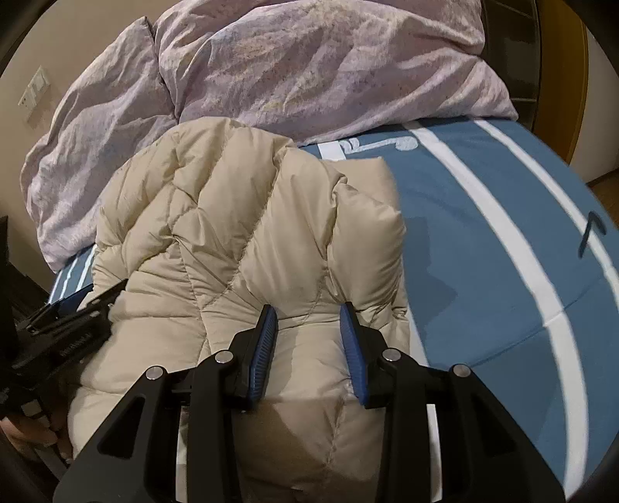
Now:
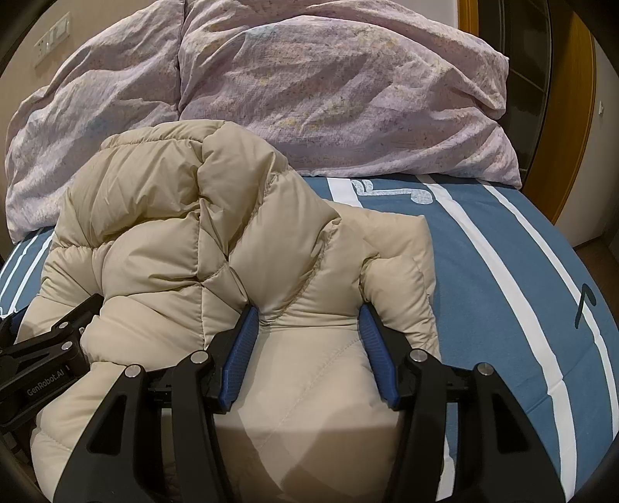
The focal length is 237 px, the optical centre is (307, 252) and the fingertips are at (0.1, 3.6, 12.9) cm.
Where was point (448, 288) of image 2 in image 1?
[430, 225]
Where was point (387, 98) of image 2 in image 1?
[353, 61]
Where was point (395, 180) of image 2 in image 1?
[380, 133]
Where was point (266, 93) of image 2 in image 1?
[245, 85]
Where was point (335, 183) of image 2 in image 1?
[325, 147]
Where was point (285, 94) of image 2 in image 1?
[261, 82]
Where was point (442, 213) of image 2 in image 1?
[426, 156]
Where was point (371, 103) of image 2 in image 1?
[339, 70]
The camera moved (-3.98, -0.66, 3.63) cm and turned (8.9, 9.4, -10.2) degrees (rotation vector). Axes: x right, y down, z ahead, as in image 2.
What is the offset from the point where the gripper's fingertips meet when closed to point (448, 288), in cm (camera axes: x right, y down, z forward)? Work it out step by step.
Match in image 1: (430, 225)
Lens distortion: too large to triangulate
Depth: about 16.8 cm
Right of the camera: about 11.5 cm
Down from the camera: about 3.0 cm
From the fingertips = (right, down, depth) - fingertips = (11.5, 3.0, 16.8) - (0.1, 3.6, 12.9) = (11.4, -0.6, 3.9) cm
Between the fingers? no
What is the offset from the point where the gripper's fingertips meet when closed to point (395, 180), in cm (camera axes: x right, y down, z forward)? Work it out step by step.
Match in image 1: (380, 133)
Lens distortion: too large to triangulate
Depth: about 28.3 cm
Right of the camera: about 11.3 cm
Down from the camera: about -9.3 cm
From the fingertips = (right, down, depth) - fingertips = (11.3, -9.3, 28.3) - (0.1, 3.6, 12.9) = (11.2, -12.9, 15.4) cm
Between the fingers? no
